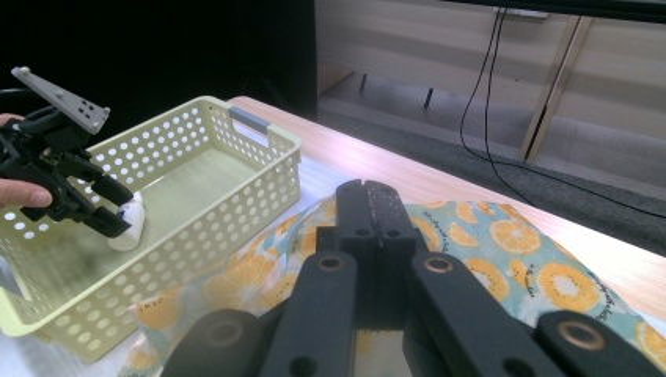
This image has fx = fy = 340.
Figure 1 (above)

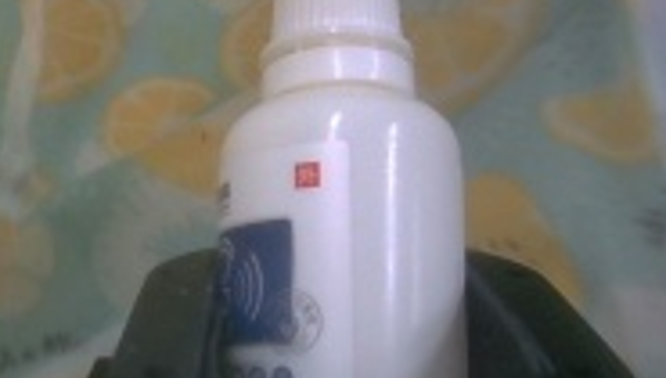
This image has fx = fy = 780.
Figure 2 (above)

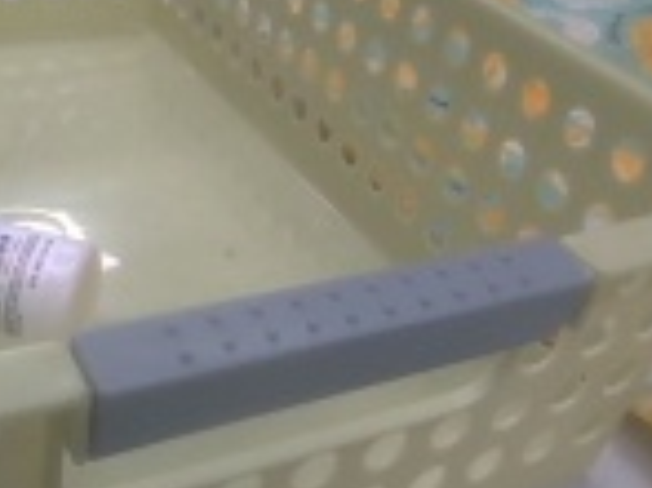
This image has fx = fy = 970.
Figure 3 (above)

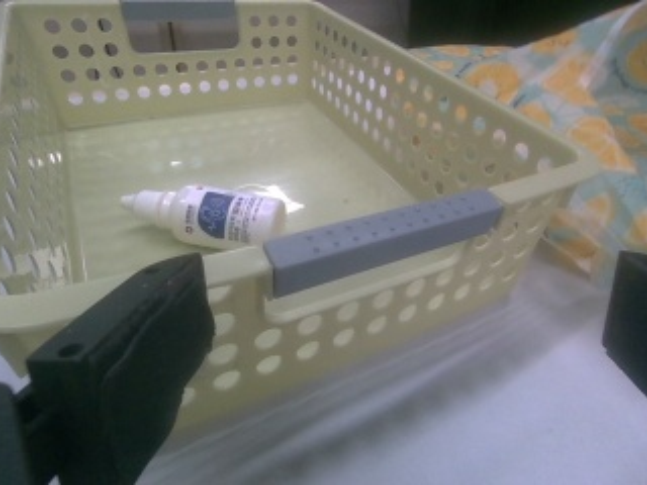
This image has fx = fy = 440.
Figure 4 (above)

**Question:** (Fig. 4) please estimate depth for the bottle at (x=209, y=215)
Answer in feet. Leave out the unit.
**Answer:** 0.7

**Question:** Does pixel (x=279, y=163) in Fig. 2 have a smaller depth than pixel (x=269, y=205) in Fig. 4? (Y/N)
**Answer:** Y

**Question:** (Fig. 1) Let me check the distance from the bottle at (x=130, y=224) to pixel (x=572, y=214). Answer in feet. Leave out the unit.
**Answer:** 4.6

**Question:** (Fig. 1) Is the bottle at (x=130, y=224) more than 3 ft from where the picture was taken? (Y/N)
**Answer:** N

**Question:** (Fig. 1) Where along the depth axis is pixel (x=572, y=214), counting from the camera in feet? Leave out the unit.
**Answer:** 4.1

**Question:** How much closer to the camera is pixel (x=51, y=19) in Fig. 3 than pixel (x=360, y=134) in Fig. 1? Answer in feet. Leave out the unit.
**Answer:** 4.5

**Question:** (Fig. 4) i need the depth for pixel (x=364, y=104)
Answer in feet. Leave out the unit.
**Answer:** 1.0

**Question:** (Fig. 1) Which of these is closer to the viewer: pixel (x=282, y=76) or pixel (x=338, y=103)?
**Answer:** pixel (x=282, y=76)

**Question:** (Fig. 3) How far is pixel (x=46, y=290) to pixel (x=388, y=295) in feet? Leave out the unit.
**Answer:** 0.3

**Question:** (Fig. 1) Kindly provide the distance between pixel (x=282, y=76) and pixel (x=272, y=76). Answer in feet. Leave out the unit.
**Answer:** 0.2

